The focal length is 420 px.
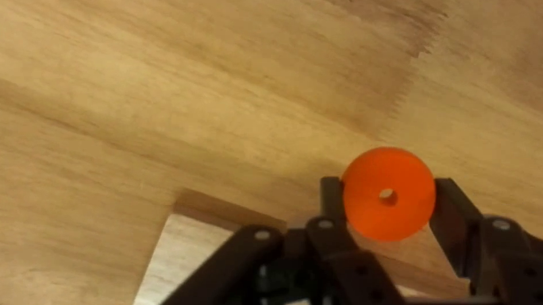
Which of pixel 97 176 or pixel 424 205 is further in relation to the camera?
pixel 97 176

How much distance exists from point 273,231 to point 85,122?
0.108 metres

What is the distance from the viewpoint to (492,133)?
213 mm

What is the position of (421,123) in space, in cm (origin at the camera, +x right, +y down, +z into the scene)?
(7.5, -1.4, 20.6)

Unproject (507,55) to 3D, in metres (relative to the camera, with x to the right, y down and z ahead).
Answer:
(0.119, -0.049, 0.203)

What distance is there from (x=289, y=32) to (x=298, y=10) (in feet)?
0.034

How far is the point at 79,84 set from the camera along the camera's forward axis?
18.2cm

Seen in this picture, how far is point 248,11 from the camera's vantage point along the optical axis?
0.599ft

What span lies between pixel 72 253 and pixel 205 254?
0.060 m

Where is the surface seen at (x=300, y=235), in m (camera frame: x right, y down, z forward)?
(0.009, 0.025, 0.128)

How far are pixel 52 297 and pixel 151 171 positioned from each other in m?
0.075

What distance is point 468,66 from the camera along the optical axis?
202 mm

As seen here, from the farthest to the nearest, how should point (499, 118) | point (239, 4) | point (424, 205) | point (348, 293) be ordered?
1. point (499, 118)
2. point (239, 4)
3. point (424, 205)
4. point (348, 293)

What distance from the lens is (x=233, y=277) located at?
0.101 meters

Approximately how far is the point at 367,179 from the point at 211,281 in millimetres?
76

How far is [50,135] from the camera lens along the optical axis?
0.185 m

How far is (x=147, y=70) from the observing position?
0.184 metres

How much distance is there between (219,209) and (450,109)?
0.410ft

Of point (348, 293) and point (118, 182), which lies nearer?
point (348, 293)

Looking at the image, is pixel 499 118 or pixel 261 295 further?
pixel 499 118

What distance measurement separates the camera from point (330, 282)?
0.097m

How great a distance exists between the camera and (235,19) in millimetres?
183

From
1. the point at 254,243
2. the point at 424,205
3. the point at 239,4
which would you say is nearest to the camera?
the point at 254,243
